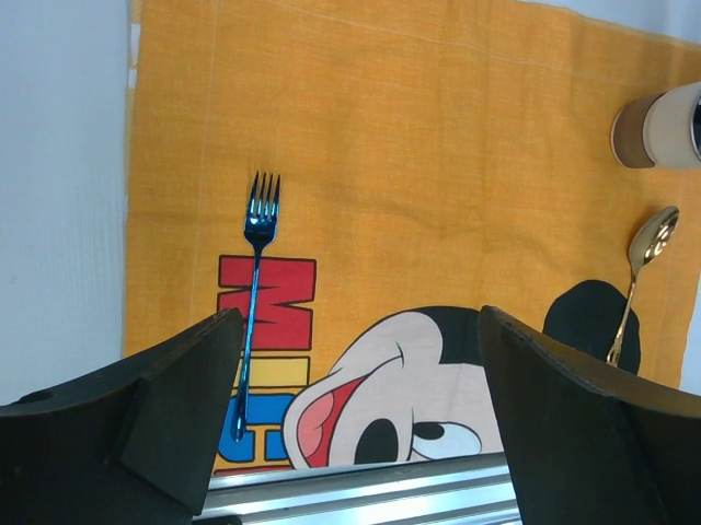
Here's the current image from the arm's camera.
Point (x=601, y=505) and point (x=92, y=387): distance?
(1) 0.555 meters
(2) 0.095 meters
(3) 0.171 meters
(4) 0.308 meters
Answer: (2) 0.095 meters
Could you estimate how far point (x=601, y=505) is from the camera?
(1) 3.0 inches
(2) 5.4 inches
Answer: (1) 3.0 inches
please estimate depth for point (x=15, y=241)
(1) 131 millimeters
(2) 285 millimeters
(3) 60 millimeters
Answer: (2) 285 millimeters
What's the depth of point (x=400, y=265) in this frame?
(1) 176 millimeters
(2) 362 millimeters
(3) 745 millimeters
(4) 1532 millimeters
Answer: (2) 362 millimeters
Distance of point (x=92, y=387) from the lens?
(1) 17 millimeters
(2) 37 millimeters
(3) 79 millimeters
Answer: (3) 79 millimeters
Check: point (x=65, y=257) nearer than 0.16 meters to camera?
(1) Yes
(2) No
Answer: (2) No
